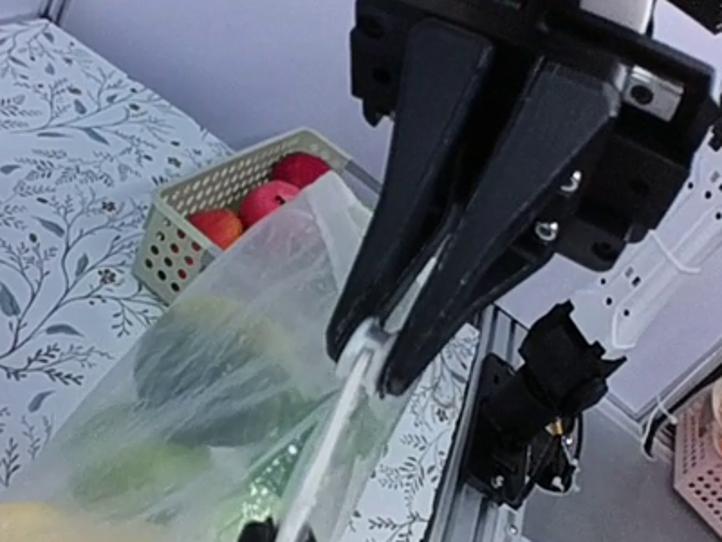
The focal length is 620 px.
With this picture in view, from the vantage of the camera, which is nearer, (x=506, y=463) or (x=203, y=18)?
(x=506, y=463)

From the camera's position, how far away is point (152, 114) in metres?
0.68

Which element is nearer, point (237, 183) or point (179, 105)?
point (237, 183)

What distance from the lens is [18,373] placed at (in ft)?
1.16

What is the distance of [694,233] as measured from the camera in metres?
0.43

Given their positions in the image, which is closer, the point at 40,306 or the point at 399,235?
the point at 399,235

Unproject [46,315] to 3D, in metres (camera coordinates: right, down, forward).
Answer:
(-0.223, 0.034, 0.398)

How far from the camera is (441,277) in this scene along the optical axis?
126 millimetres

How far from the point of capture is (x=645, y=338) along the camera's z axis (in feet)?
2.45

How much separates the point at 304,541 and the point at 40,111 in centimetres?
61.2

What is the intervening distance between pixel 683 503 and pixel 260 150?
68.1cm

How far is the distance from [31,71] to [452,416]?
1.931 feet

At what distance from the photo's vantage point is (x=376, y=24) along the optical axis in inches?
6.15

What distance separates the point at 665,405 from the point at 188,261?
0.66 metres

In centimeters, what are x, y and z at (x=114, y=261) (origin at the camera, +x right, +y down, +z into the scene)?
(-20.1, -0.7, 47.6)

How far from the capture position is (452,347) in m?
0.67

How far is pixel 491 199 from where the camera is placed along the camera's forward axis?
12.7 cm

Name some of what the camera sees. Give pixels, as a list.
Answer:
- zipper [334, 439]
